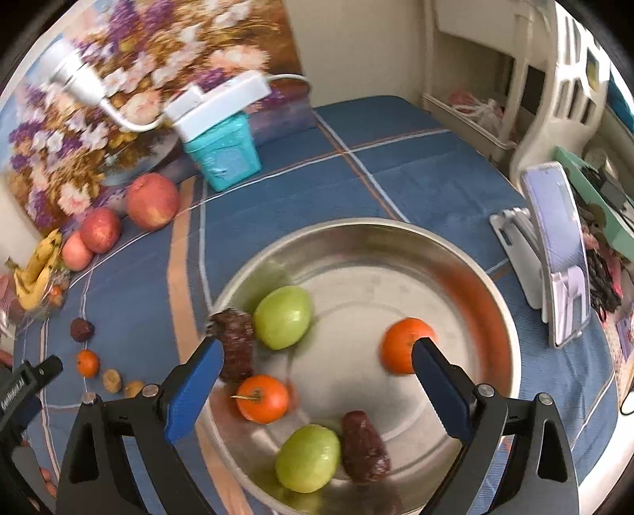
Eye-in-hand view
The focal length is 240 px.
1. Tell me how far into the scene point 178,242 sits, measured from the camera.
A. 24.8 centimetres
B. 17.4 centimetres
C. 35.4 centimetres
A
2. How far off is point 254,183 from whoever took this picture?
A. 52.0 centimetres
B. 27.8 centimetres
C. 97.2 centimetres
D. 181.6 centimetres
B
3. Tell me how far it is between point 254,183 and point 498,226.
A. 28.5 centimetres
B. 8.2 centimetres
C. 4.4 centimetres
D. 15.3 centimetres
A
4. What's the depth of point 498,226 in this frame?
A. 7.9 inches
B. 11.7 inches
A
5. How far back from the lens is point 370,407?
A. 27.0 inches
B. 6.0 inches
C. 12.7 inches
B
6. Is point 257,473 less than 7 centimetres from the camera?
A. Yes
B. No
B
